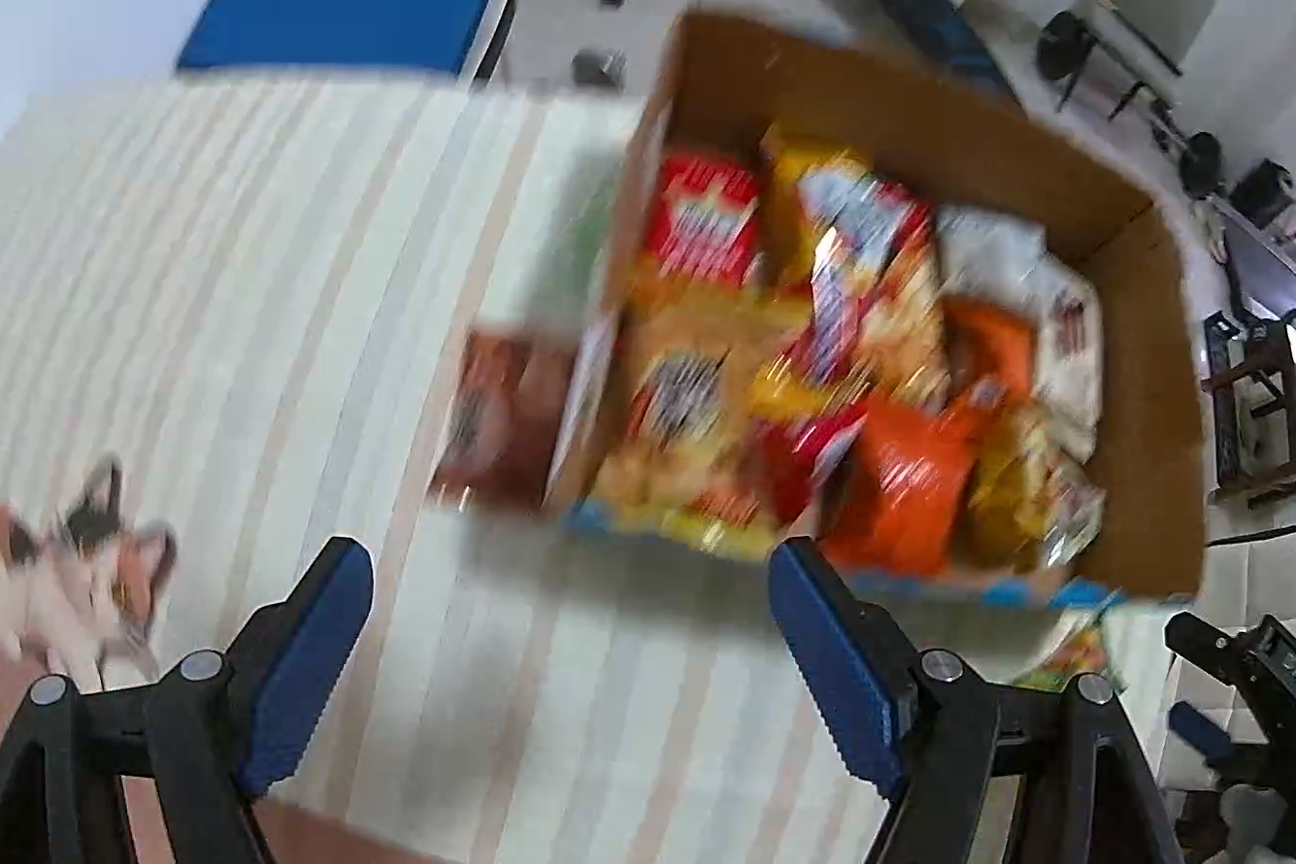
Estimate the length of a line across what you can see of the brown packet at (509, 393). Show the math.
Real size: about 9.2 cm
Opposite edges: (484, 502), (524, 331)
Apparent size = sqrt((524 - 484)^2 + (502 - 331)^2) = 176 px
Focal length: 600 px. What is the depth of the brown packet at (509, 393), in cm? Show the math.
Distance = focal length * real size / apparent size = 600 * 9.2 / 176 = 31.4 cm
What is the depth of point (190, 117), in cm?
38.5
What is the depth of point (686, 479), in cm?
25.8
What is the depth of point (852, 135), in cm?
29.2
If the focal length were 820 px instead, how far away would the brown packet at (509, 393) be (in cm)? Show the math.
Distance = focal length * real size / apparent size = 820 * 9.2 / 176 = 42.9 cm
